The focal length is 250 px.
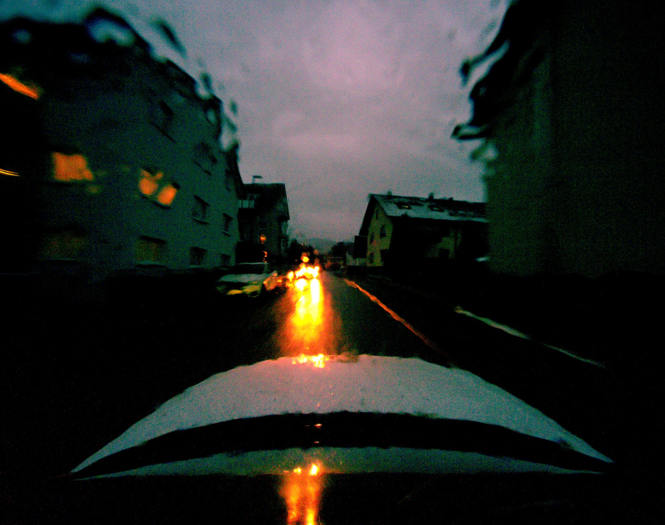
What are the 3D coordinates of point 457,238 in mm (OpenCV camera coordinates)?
(14022, -2601, 29002)

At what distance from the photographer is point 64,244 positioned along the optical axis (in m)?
8.12

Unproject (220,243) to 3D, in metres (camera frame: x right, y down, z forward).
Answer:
(-7.30, -1.07, 15.53)

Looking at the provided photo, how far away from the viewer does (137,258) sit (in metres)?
8.91

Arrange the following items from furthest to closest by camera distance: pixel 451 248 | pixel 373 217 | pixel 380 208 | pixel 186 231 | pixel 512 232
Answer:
pixel 373 217
pixel 380 208
pixel 451 248
pixel 186 231
pixel 512 232

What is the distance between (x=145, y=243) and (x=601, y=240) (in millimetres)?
13298

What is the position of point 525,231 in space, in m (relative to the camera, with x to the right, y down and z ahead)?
(5.12, -0.79, 6.75)

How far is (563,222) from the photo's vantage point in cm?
559

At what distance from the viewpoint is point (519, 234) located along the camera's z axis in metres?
6.96

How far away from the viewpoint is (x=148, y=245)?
966 centimetres

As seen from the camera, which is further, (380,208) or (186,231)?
(380,208)

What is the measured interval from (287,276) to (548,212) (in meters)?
13.9

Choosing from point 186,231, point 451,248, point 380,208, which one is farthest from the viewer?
point 380,208

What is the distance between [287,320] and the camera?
6.84 m

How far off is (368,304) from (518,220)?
5.35m

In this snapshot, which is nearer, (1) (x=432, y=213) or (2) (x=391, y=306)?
(2) (x=391, y=306)

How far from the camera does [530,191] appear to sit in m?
6.62

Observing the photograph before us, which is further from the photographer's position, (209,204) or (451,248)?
(451,248)

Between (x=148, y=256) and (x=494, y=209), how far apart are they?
12663mm

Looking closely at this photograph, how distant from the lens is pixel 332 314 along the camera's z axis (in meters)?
7.58

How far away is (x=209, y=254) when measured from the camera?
14.2 metres

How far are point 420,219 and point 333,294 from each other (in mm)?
19813

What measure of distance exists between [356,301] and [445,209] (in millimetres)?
25548
